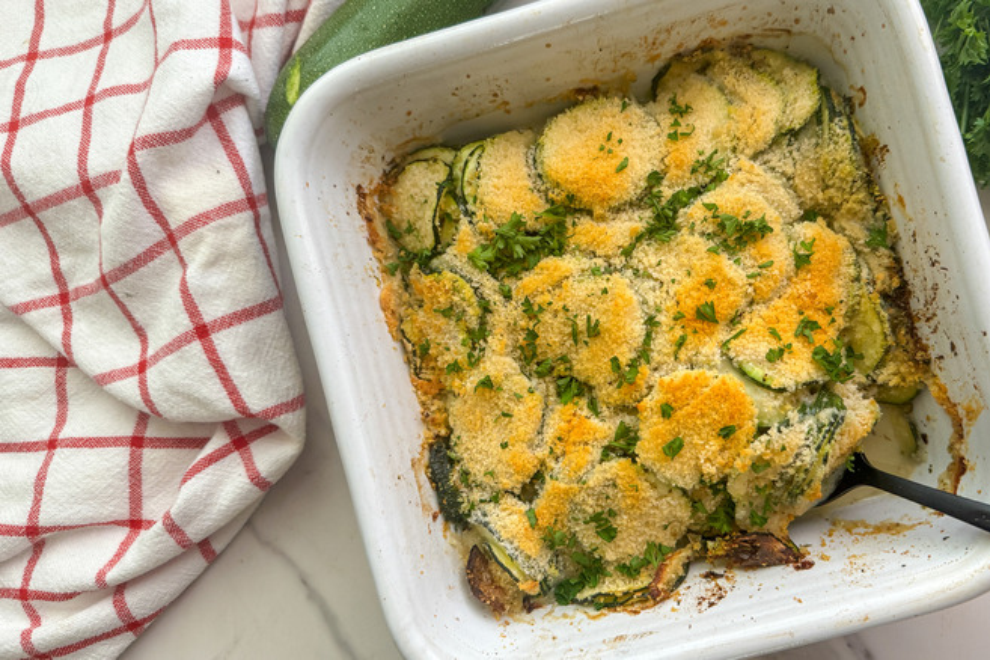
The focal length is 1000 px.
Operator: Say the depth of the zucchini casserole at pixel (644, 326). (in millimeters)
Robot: 333 mm
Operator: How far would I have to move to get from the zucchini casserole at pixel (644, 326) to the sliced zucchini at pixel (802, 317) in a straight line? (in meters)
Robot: 0.052 m
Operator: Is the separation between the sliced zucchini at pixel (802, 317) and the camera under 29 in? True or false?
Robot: true
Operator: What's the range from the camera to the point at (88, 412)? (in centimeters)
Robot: 38.4 cm
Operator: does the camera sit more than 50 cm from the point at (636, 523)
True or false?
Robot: false
